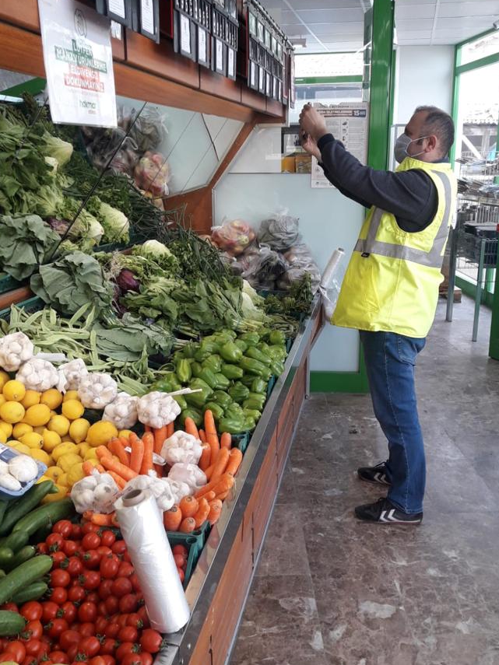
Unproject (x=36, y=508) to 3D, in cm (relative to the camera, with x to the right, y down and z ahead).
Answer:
(-58, 48, 175)

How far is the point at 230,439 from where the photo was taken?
7.37 ft

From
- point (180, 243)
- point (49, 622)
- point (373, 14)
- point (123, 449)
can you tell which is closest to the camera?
point (49, 622)

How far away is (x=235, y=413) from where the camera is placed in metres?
2.41

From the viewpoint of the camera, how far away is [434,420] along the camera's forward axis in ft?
15.6

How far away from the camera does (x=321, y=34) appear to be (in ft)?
32.6

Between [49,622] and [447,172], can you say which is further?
[447,172]

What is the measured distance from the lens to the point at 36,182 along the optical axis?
2917 millimetres

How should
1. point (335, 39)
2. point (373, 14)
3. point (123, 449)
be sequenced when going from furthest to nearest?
1. point (335, 39)
2. point (373, 14)
3. point (123, 449)

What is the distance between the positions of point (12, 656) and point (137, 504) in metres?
0.45

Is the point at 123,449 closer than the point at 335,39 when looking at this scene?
Yes

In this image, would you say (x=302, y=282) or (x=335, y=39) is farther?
(x=335, y=39)

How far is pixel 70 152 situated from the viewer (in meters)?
3.35

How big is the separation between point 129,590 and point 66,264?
1.65m

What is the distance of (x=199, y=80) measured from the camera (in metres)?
2.54

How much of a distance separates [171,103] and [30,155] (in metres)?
0.66

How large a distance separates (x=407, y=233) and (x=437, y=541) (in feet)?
5.10

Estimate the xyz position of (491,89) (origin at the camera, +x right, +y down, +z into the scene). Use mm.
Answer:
(4528, -4555, 11977)

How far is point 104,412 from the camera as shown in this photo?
7.33 feet

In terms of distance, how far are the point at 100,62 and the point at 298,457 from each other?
3004 mm

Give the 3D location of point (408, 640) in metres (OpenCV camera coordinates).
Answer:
(0.63, 1.23, 2.54)

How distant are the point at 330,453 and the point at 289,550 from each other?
45.1 inches

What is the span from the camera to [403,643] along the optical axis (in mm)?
2526
